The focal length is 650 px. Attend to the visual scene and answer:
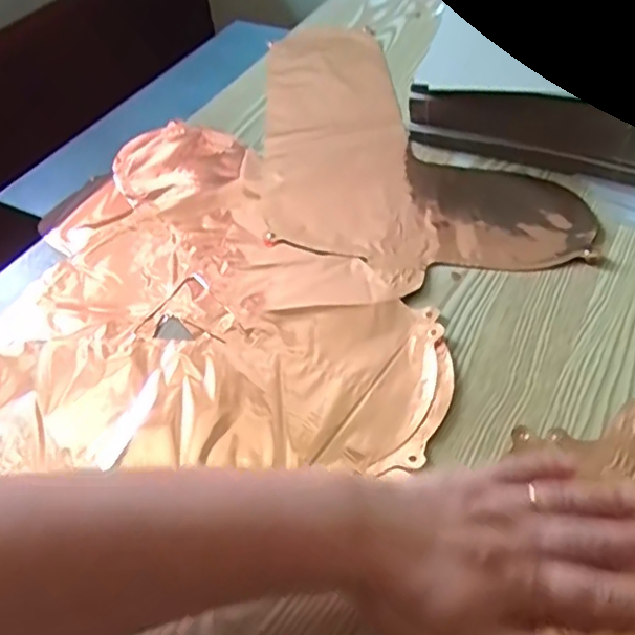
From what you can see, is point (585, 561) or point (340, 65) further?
point (340, 65)

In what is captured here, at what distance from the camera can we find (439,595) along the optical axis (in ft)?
0.903

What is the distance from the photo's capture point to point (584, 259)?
466 mm

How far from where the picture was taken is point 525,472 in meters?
0.338

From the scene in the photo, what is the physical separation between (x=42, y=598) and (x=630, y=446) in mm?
302

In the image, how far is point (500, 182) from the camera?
1.785ft

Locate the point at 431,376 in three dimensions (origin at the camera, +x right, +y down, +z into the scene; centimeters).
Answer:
(7.1, 3.7, 40.1)

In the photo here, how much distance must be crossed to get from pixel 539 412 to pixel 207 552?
21.4 centimetres

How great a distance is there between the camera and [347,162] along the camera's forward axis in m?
0.576

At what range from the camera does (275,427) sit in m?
0.382

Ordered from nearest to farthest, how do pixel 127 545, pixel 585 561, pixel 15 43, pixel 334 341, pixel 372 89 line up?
pixel 127 545 < pixel 585 561 < pixel 334 341 < pixel 372 89 < pixel 15 43

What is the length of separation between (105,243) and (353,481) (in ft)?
1.082

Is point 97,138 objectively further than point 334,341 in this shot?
Yes

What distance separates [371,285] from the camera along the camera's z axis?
0.462 metres

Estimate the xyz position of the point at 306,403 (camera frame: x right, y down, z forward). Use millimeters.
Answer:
(-7, 53, 396)

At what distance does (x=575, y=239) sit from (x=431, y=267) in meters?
0.107

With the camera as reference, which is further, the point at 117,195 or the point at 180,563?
the point at 117,195

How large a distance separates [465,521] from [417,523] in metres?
0.028

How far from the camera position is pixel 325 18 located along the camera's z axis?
78.1cm

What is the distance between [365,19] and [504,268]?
0.455 metres

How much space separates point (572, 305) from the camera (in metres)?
0.438

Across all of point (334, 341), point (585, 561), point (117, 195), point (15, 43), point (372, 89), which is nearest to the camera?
point (585, 561)

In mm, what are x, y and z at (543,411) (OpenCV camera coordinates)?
(133, 55, 381)
